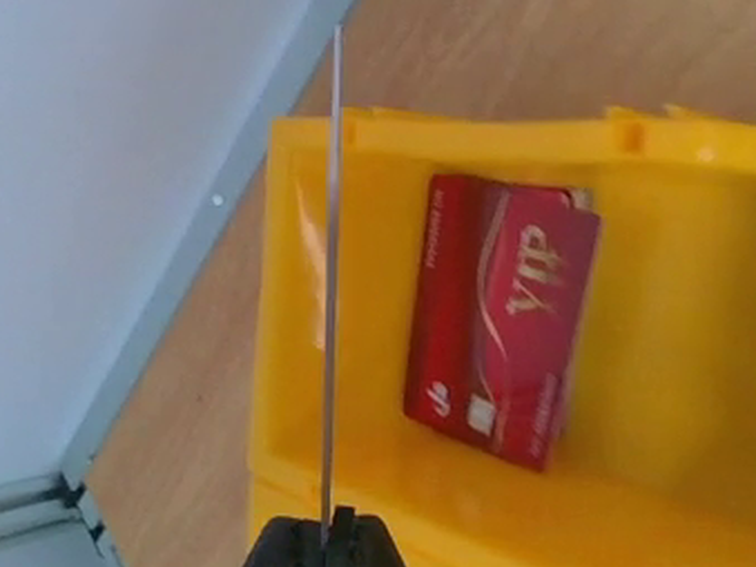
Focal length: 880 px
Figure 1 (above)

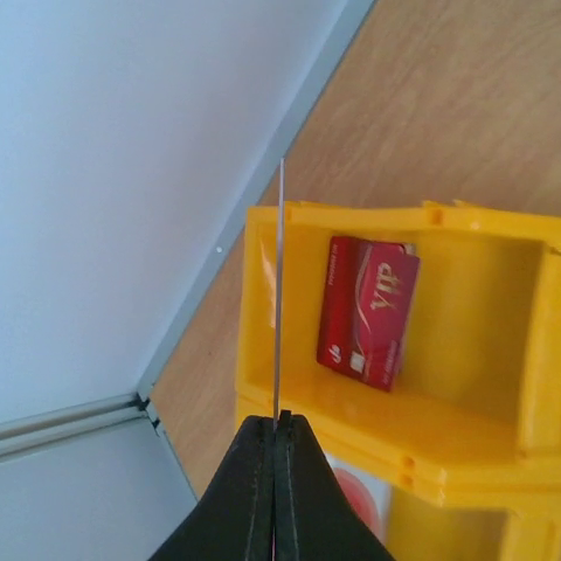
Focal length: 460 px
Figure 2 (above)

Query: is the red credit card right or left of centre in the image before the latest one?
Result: Right
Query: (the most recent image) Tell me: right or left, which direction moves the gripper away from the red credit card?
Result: Left
